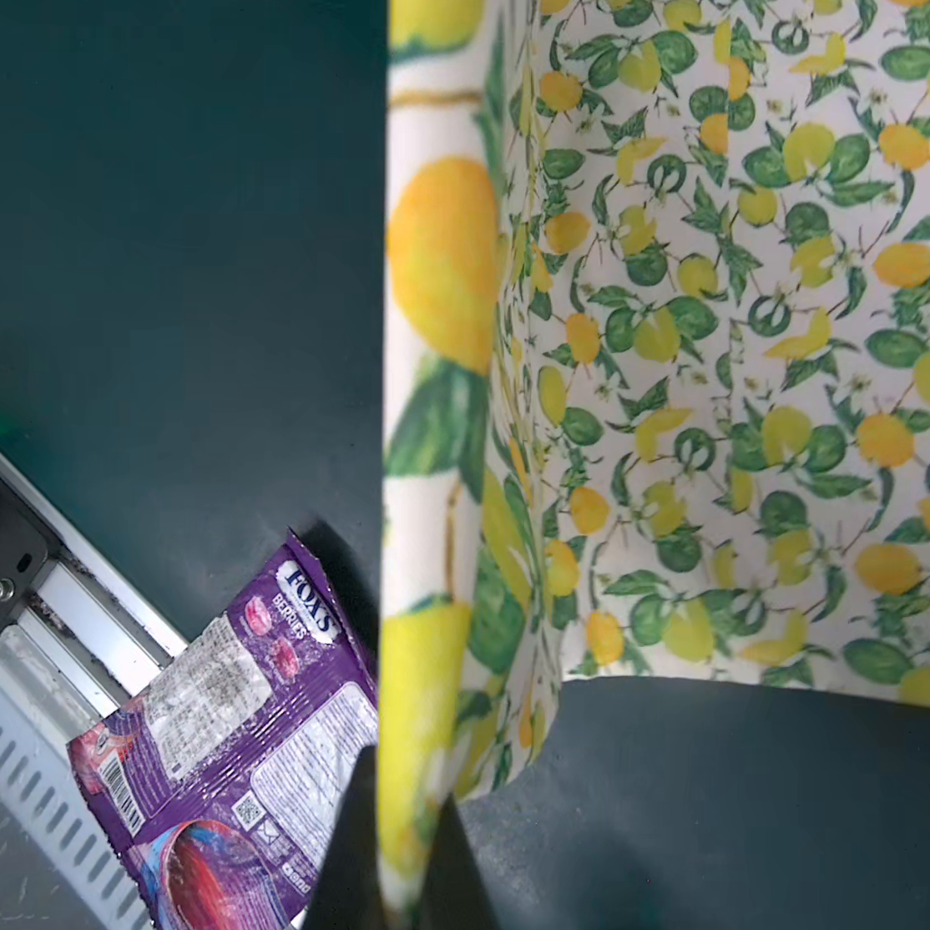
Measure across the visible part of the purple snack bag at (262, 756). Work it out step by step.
Physical span ≈ 14.9 cm
Edges: (134, 879), (365, 659)
Span in pixels = √((365 - 134)² + (879 - 659)²) = 319 px
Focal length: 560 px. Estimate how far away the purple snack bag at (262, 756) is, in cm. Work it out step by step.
Distance = focal length × physical span / span in pixels = 560 × 14.9 / 319 = 26.2 cm
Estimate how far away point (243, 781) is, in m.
0.26
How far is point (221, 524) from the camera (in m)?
0.31
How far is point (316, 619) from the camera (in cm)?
27.3
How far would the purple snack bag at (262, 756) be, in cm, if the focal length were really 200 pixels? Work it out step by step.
Distance = focal length × physical span / span in pixels = 200 × 14.9 / 319 = 9.3 cm
